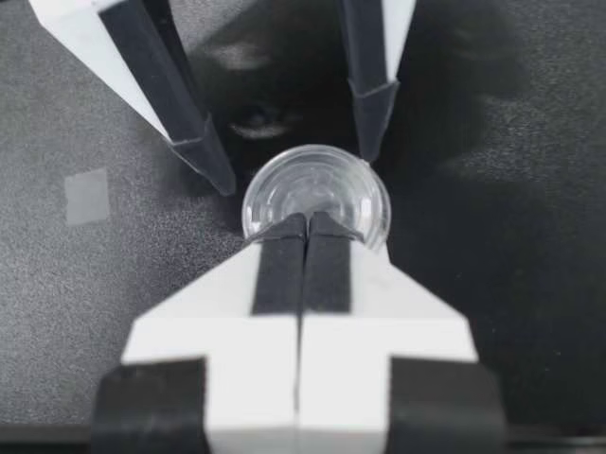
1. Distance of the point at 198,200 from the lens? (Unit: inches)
Maybe 8.7 in.
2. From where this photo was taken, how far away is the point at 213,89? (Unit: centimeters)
23.1 cm.
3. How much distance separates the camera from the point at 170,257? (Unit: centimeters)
Estimated at 22.0 cm.
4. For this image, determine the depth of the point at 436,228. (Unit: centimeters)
Roughly 20.3 cm.
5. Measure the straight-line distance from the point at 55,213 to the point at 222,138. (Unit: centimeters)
7.1 cm or so.
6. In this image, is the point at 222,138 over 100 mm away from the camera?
yes
